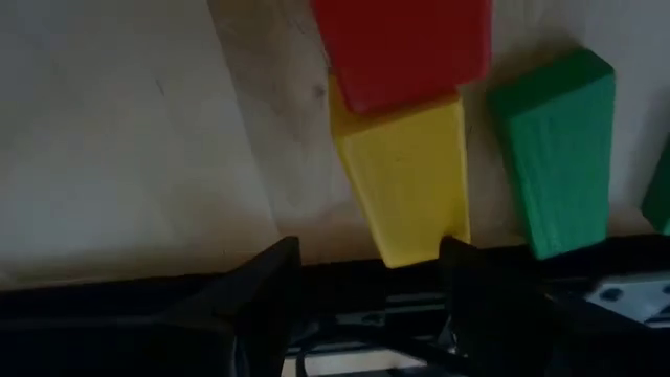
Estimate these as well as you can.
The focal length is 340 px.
1. Suppose a straight sweep across the picture passes the red block near [403, 47] and then the green block near [550, 148]. Does it end on the left or right side?
right
2. If the photo were rotated a quarter turn clockwise, would the green block near [550, 148] end up nearer the top or bottom?
bottom
3. Turn the image upside down: which of the yellow block near [403, 178] or the red block near [403, 47] would now appear higher?
the yellow block
